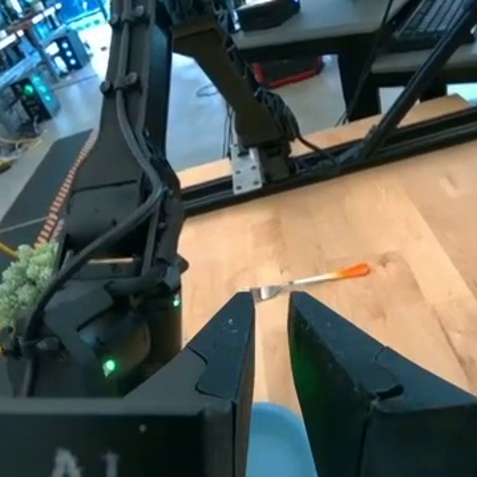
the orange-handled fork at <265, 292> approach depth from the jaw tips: 39.7 cm
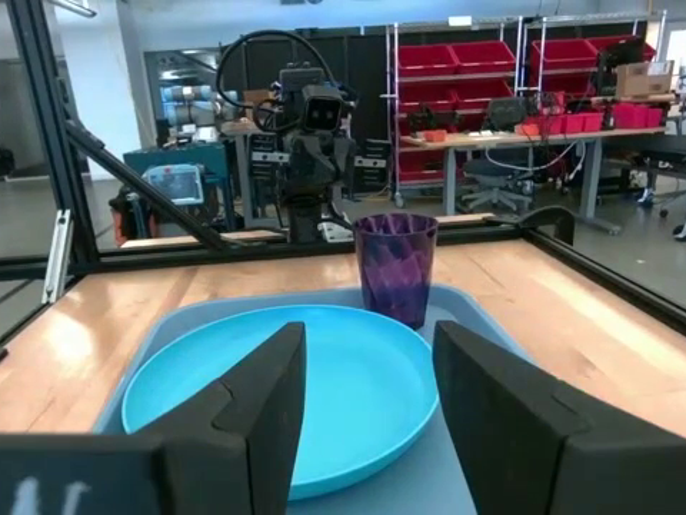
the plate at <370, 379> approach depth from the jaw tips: 24.4 cm
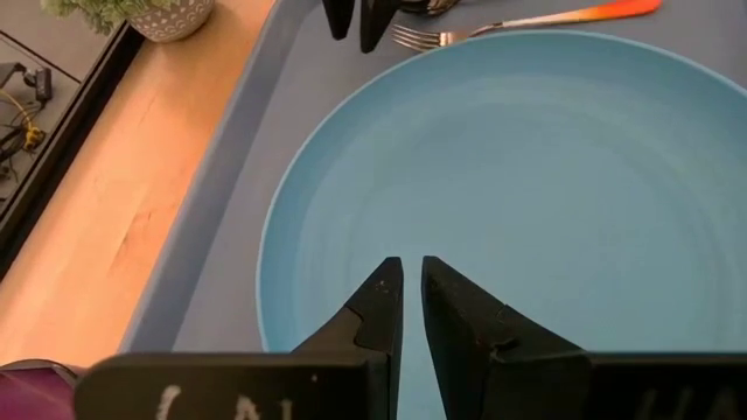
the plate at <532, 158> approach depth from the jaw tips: 11.7 cm
